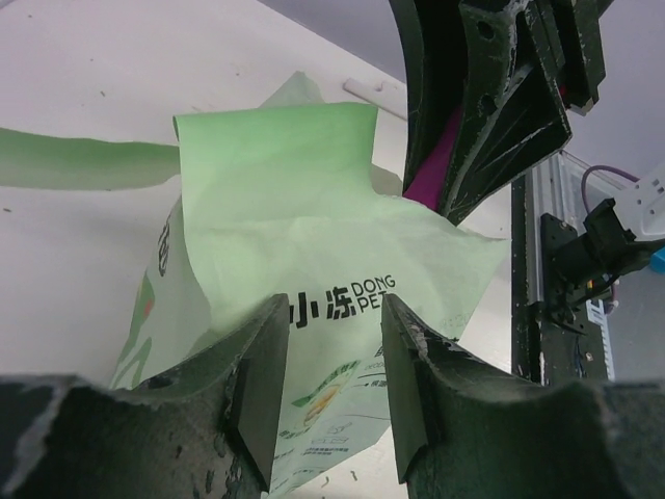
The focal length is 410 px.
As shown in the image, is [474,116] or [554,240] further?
[554,240]

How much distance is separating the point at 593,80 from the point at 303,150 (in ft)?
0.436

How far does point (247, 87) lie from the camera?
54.2cm

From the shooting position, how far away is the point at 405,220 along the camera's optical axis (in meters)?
0.199

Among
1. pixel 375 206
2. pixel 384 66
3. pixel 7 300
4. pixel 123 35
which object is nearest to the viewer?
pixel 375 206

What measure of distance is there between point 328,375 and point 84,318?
271 millimetres

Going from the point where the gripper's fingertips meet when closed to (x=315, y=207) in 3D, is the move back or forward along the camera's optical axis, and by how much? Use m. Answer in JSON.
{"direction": "forward", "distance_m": 0.022}

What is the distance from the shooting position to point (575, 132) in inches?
30.37

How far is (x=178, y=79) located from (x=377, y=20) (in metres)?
0.373

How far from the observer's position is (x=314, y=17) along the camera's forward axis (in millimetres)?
712

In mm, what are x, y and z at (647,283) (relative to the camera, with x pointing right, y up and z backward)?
(538, -60, -697)

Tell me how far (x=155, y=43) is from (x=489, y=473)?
1.978ft

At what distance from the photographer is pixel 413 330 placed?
4.09 inches

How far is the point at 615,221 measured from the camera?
497 mm

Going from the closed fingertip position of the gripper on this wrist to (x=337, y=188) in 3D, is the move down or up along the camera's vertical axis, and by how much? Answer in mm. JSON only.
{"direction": "up", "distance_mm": 45}

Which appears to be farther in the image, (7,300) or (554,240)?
(554,240)

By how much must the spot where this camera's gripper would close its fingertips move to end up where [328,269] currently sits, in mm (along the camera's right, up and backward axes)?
(-2, 11, -17)

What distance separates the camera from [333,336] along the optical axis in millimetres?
162

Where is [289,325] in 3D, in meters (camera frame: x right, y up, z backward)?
(-0.018, -0.028, -0.146)

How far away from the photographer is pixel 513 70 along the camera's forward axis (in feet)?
0.520

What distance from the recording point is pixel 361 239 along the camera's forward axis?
183 mm

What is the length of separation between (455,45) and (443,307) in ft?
0.422

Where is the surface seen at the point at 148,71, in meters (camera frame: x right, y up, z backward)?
(-0.232, 0.216, -0.488)

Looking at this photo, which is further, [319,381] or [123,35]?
[123,35]

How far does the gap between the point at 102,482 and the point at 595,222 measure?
23.84 inches

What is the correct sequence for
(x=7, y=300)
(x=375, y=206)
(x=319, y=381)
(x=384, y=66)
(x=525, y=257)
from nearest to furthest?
(x=319, y=381) → (x=375, y=206) → (x=7, y=300) → (x=525, y=257) → (x=384, y=66)

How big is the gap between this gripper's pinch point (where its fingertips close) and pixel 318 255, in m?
0.025
